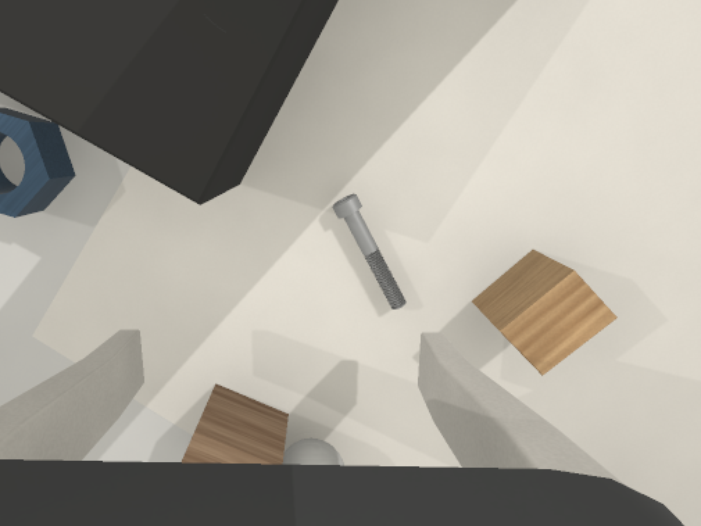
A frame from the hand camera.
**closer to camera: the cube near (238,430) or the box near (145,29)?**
The box is nearer the lens.

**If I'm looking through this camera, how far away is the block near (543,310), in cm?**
14.9 cm.

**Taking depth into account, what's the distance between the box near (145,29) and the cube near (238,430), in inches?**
Somewhere around 5.0 in.

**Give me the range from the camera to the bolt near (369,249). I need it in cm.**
About 16.2 cm.

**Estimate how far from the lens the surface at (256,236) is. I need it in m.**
It's roughly 0.166 m from the lens.

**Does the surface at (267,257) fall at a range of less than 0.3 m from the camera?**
yes

